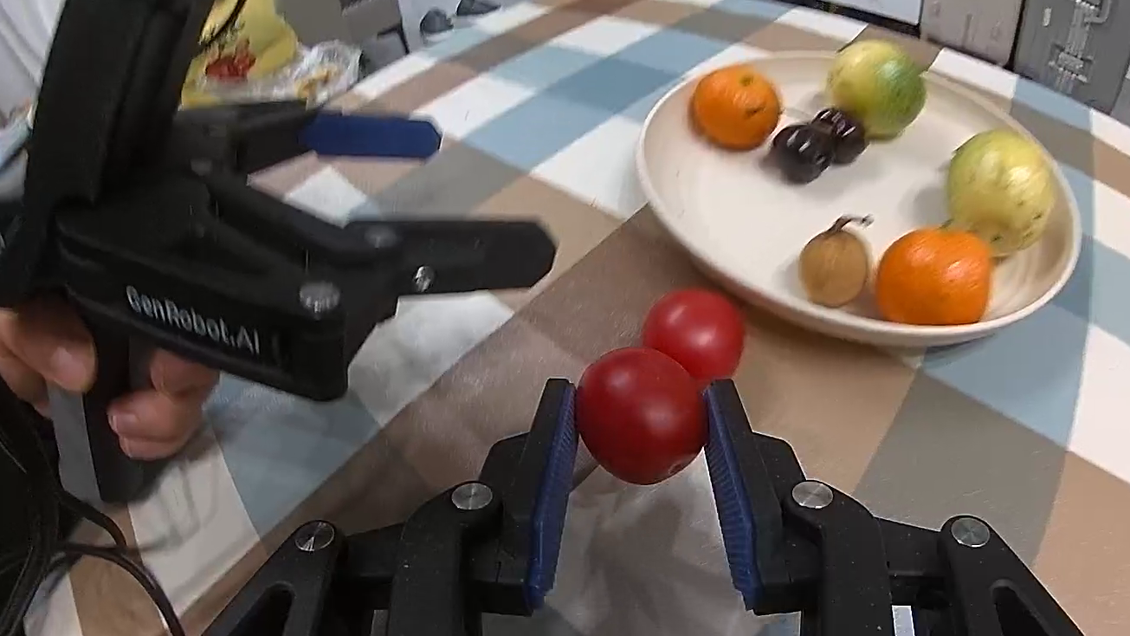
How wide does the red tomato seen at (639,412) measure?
Approx. 2.8 cm.

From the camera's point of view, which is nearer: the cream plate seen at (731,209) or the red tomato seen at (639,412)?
The red tomato.

